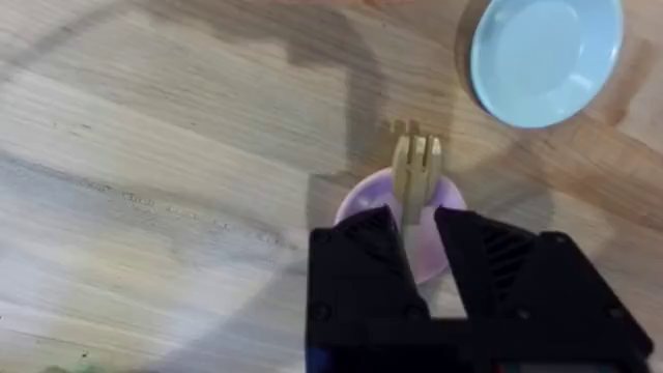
Query: Would you say the spot at pixel (241, 192) lies more than 40 cm from where the camera is? Return JSON.
Result: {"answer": false}
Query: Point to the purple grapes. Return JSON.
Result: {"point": null}
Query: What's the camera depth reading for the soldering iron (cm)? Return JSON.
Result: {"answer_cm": null}
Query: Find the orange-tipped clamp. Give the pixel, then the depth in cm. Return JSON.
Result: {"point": null, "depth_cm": null}
Query: Locate the pink plate with one point. Return JSON.
Result: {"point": [425, 246]}
